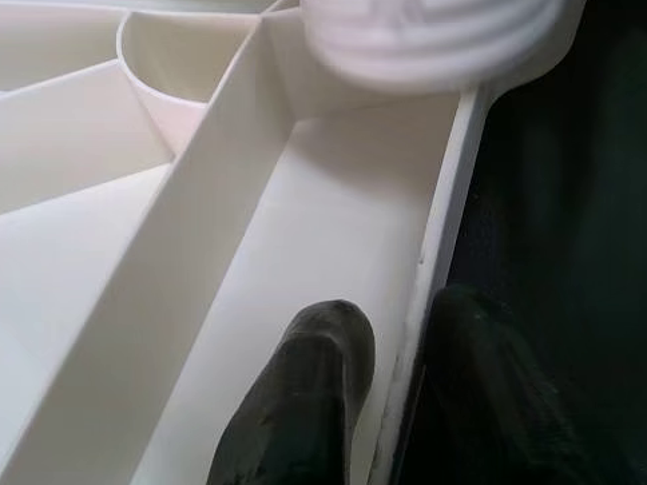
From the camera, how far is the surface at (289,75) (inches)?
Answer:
Its depth is about 7.1 in.
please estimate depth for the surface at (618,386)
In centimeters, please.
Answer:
Roughly 12.0 cm.
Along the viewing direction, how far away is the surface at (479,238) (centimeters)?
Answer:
Somewhere near 15.3 cm.
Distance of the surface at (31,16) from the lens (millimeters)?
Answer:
Looks like 204 mm.
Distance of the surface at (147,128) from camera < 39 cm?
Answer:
Yes
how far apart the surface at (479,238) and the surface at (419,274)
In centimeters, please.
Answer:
Just about 6.4 cm.
